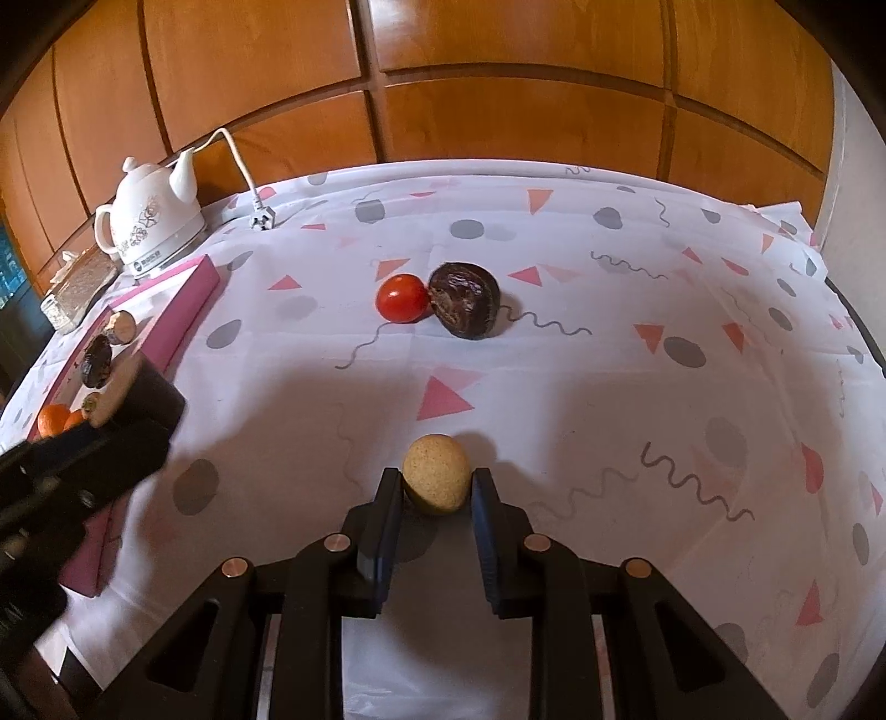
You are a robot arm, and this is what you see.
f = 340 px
**Question:** If y counts upward from the bottom of the image, does min(y of the small yellow fruit at (436, 472), y of the dark brown wrinkled fruit at (465, 299)) equal the y of the small yellow fruit at (436, 472)?
Options: yes | no
**Answer:** yes

**Question:** In a depth map from this camera where larger values mean farther, would the red tomato at (403, 298) have a larger value than the small yellow fruit at (436, 472)?
Options: no | yes
**Answer:** yes

